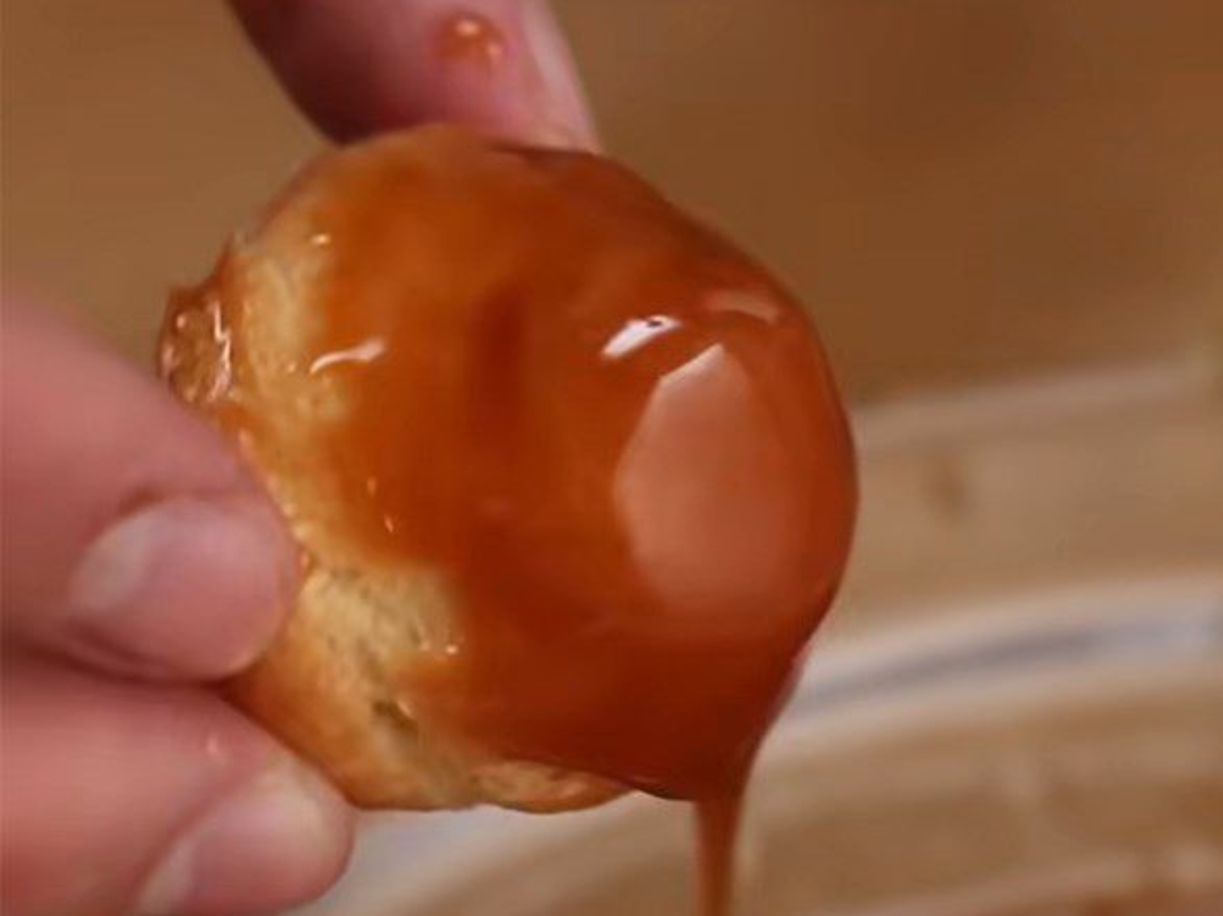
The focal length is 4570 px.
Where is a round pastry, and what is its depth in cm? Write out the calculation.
Pixel: (522, 476)
Opposite edges: (334, 157), (704, 789)
Span in pixels = √((704 - 334)² + (789 - 157)²) = 732 px
Physical span ≈ 4.0 cm
Distance from the camera = focal length × physical span / span in pixels = 4570 × 4.0 / 732 = 25.0 cm
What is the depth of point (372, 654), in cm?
25.2
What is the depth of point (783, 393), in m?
0.247
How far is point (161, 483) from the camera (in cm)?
23.8
